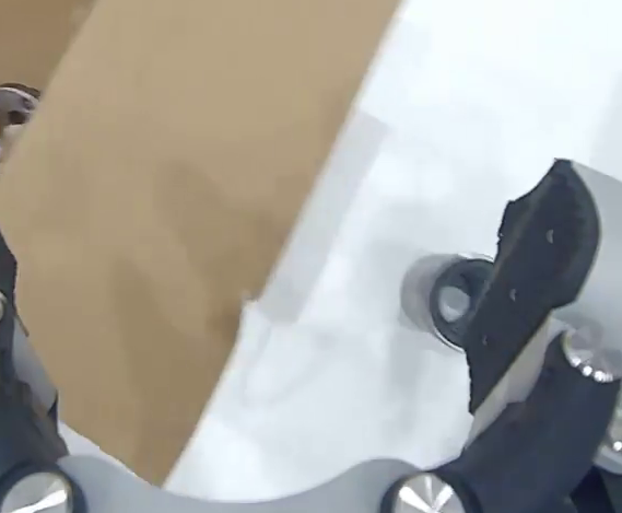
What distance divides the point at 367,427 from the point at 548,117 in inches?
9.28

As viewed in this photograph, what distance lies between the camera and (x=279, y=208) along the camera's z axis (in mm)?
199

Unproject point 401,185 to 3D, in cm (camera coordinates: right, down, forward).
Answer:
(5.9, -4.7, 35.7)

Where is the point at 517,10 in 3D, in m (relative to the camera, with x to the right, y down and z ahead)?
(0.147, -0.172, 0.356)

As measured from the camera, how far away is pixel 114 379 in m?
0.201

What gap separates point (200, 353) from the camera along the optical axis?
0.655 ft

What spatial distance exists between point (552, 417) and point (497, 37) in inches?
13.65

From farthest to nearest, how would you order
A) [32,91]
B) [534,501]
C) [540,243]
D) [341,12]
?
[32,91] → [341,12] → [540,243] → [534,501]

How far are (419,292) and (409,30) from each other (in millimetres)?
187

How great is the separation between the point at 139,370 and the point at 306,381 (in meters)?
0.172

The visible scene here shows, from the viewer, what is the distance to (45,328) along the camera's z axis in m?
0.201

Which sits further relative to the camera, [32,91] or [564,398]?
[32,91]

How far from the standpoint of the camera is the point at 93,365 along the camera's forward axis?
201 millimetres

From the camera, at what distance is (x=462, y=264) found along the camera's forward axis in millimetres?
285

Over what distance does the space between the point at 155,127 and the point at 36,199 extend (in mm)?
56

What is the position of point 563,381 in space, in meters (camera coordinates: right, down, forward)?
(0.033, 0.016, 0.075)

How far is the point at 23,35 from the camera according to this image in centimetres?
34.7

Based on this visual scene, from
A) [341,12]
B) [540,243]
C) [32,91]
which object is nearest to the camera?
[540,243]

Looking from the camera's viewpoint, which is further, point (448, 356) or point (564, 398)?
point (448, 356)

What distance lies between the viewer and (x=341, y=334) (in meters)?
0.357

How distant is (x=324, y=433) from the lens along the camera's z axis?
1.171 feet

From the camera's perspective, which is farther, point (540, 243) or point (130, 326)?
point (130, 326)

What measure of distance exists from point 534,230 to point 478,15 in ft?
1.039
